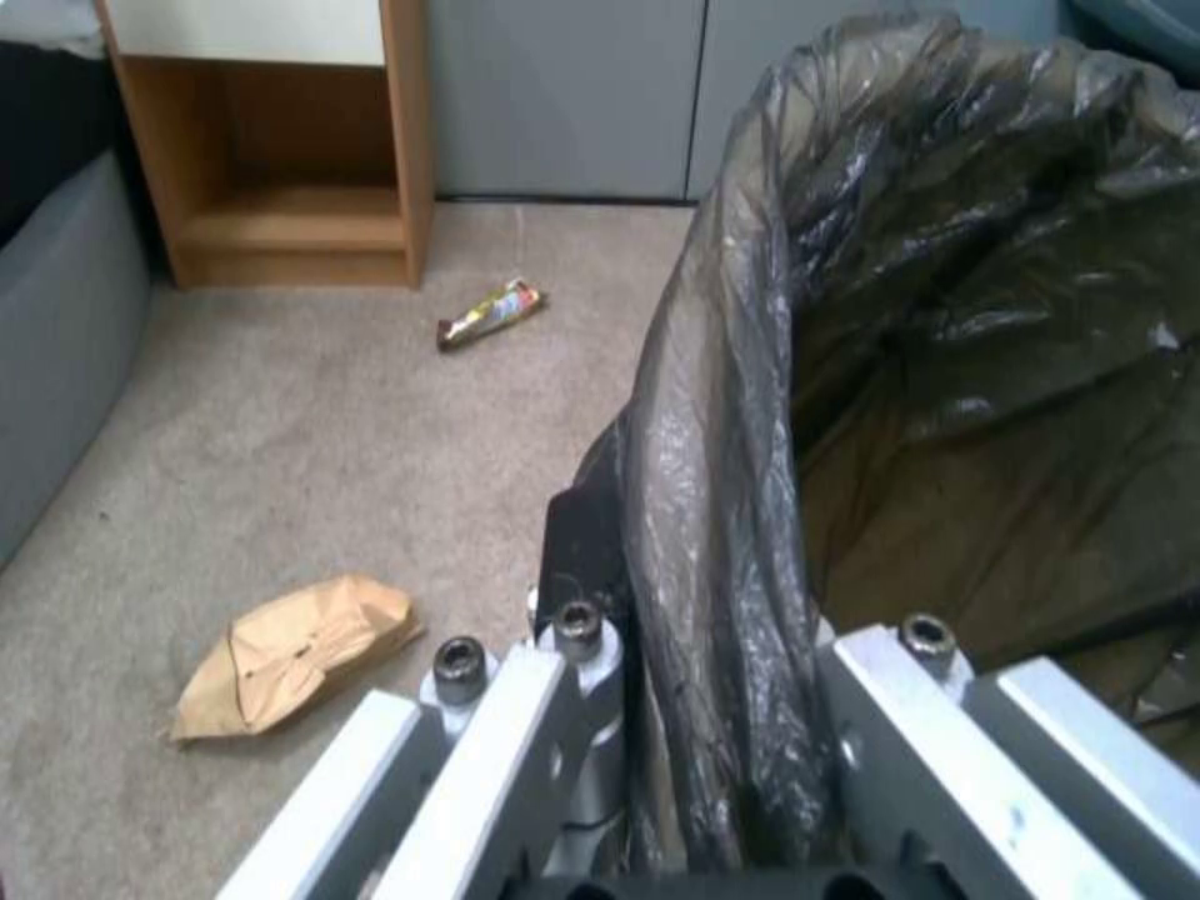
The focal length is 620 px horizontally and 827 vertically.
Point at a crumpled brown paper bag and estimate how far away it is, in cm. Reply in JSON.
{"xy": [294, 653], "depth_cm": 52.5}
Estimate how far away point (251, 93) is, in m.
1.076
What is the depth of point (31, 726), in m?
0.516
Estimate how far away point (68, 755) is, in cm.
50.8
